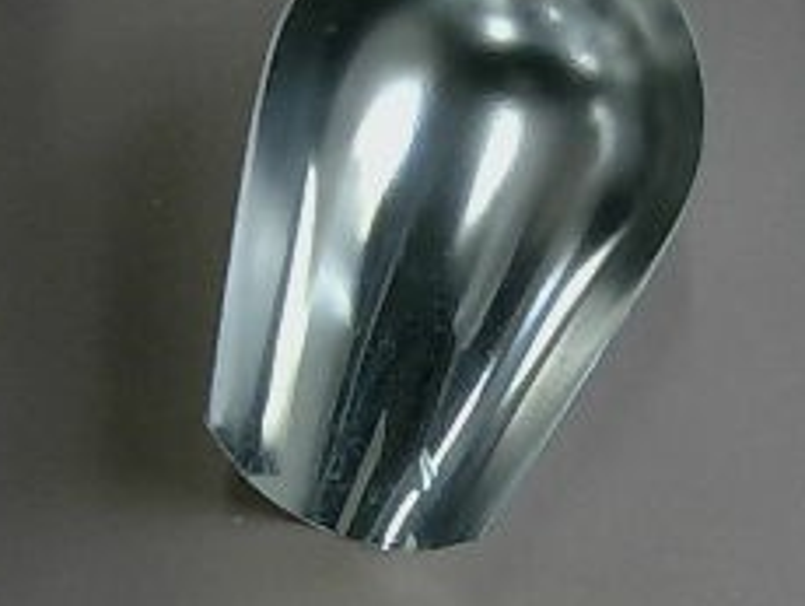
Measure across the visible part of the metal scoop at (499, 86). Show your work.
Real span ≈ 9.5 cm
Endpoints: (271, 48), (703, 120)
Apparent span = √((703 − 271)² + (120 − 48)²) = 438 px
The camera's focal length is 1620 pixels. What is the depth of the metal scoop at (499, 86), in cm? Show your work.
Distance from the camera = focal length × real span ÷ apparent span = 1620 × 9.5 ÷ 438 = 35.1 cm
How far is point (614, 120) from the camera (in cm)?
36.5
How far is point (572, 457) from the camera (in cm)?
38.7
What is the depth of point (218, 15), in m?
0.39
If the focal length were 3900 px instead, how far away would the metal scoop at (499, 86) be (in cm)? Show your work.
Distance from the camera = focal length × real span ÷ apparent span = 3900 × 9.5 ÷ 438 = 84.6 cm
